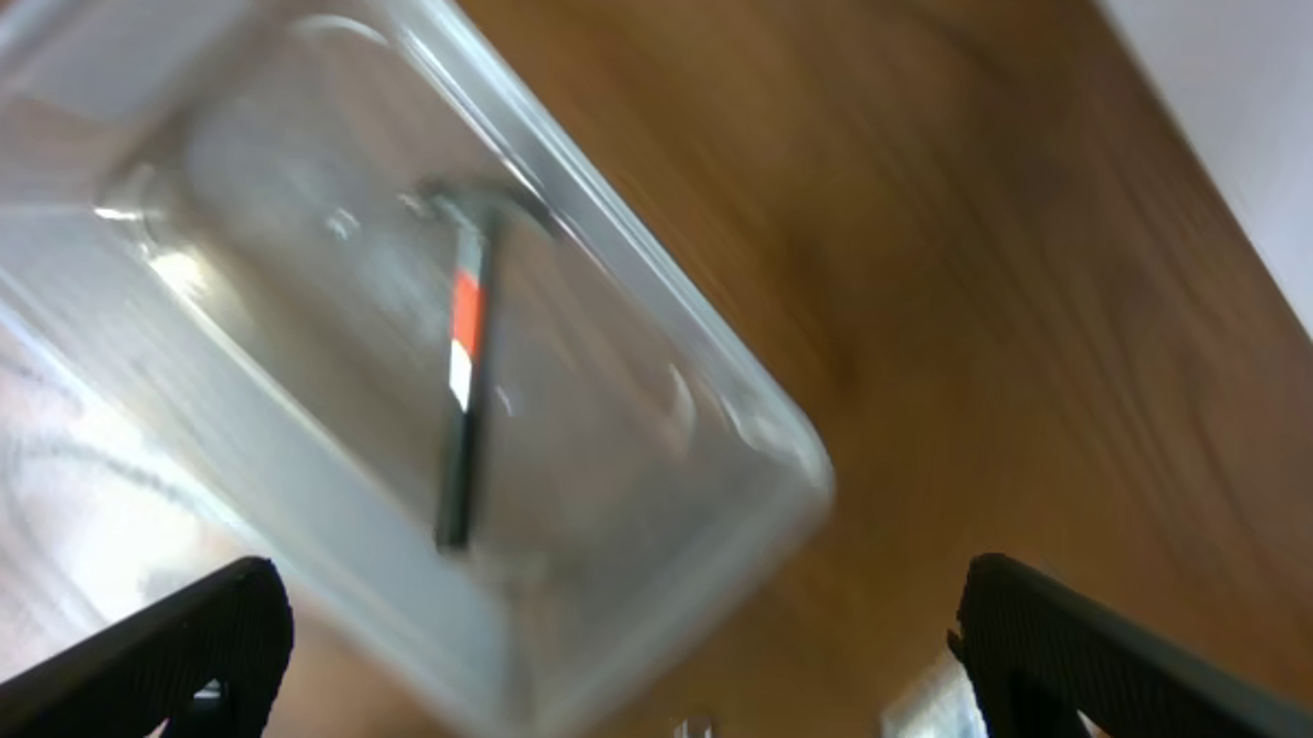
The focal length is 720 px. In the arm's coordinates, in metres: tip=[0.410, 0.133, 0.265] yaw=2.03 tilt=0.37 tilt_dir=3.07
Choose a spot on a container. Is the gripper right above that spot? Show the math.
Container: pixel (192, 124)
Where the gripper would land: (508, 359)
Error right in the picture ≈ -0.144 m
Error up in the picture ≈ 0.111 m
Picture right, in the arm's axes = (cos(yaw), sin(yaw)) = (cos(2.03), sin(2.03)) = (-0.443, 0.896)
Picture up, in the arm's axes = (-sin(yaw), cos(yaw)) = (-0.896, -0.443)
Move = error right · picture right + error up · picture up = -0.144 · (-0.443, 0.896) + 0.111 · (-0.896, -0.443) = (-0.036, -0.178) m
Goal = tip + move = (0.410, 0.133) + (-0.036, -0.178) = (0.374, -0.045) m
Length of the move = √((-0.036)² + (-0.178)²) = 0.182 m
Lined up (within 0.02 m)? 0.182 ≥ 0.02, so no
